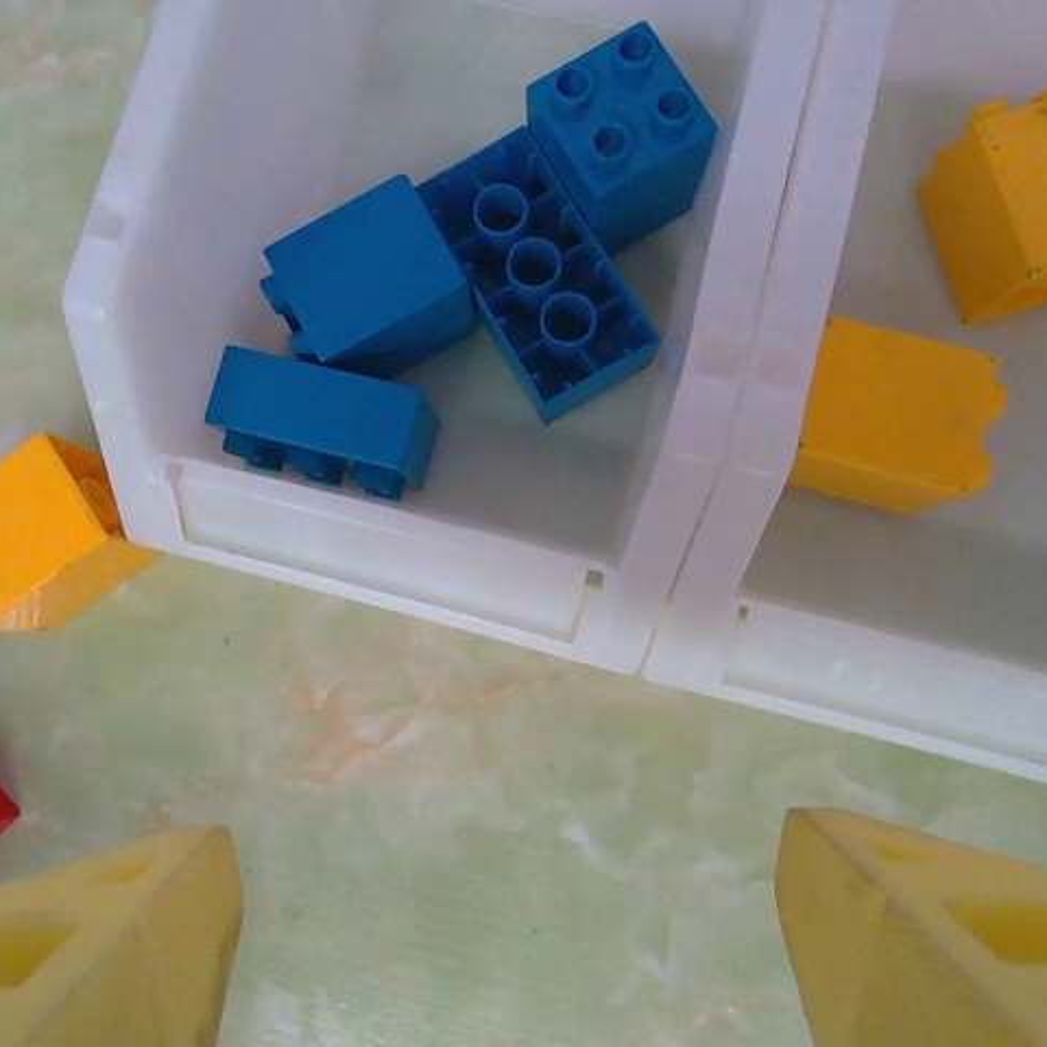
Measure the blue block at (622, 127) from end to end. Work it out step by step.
Real size ≈ 4.5 cm
Endpoints: (580, 59), (677, 214)
Size in pixels = √((677 - 580)² + (214 - 59)²) = 183 px
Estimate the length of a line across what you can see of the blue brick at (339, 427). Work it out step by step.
Real size ≈ 5.2 cm
Endpoints: (211, 397), (430, 449)
Size in pixels = √((430 - 211)² + (449 - 397)²) = 225 px
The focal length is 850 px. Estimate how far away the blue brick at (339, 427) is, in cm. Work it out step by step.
Distance from the camera = focal length · real size / size in pixels = 850 · 5.2 / 225 = 19.6 cm
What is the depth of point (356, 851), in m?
0.214
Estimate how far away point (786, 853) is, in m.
0.091
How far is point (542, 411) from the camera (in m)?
0.204
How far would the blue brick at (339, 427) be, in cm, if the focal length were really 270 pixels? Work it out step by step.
Distance from the camera = focal length · real size / size in pixels = 270 · 5.2 / 225 = 6.2 cm
